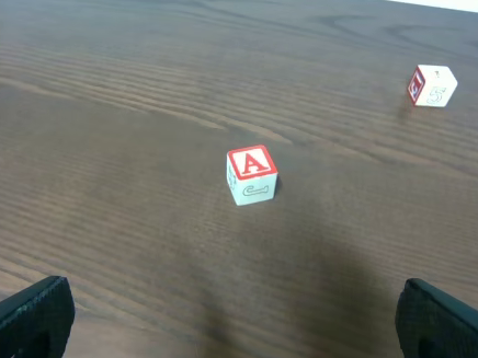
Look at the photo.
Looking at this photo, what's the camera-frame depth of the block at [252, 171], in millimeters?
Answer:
252 mm.
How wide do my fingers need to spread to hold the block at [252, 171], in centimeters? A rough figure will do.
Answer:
4 cm.
